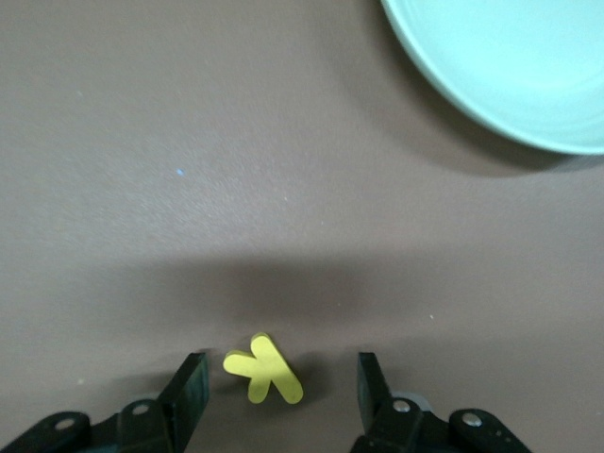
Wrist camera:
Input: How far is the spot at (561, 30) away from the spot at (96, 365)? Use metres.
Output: 0.273 metres
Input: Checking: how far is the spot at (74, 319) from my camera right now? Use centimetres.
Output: 15.2 centimetres
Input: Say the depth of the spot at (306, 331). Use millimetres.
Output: 167 millimetres
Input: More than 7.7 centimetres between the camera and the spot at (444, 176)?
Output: Yes
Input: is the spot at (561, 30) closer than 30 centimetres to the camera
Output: Yes
